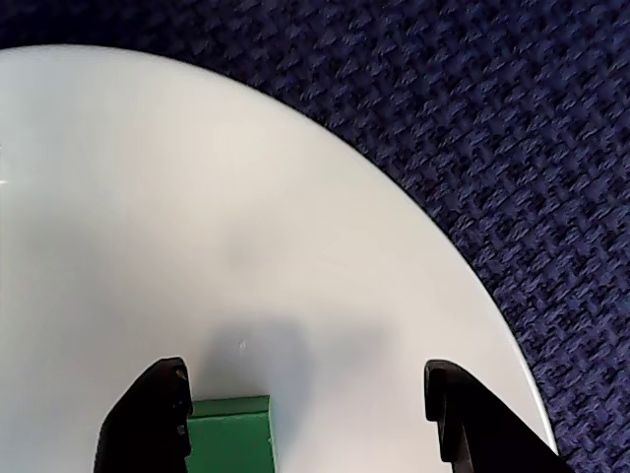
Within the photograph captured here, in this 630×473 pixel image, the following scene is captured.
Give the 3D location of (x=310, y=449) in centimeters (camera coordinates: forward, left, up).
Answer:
(14.1, 1.2, -6.1)

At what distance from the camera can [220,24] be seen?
0.15 meters

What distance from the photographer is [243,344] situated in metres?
0.14

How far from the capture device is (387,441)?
14.5 cm

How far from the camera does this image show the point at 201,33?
5.96 inches

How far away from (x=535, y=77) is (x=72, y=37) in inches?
6.19

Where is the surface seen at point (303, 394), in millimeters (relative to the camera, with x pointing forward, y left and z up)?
(142, 14, -44)

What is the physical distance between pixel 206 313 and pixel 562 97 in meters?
0.14

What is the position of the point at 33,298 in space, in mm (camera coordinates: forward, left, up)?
(130, 94, -19)

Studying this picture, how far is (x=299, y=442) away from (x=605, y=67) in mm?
168

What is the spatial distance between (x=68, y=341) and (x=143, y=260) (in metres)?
0.04

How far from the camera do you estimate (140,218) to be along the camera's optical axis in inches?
5.33

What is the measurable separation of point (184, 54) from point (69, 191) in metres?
0.06

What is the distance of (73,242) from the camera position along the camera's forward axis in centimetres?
13.3

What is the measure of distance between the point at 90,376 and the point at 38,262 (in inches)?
1.42

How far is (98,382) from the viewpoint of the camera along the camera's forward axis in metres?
0.13

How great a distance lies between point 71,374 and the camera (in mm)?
131

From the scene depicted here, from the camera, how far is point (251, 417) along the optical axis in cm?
13.4
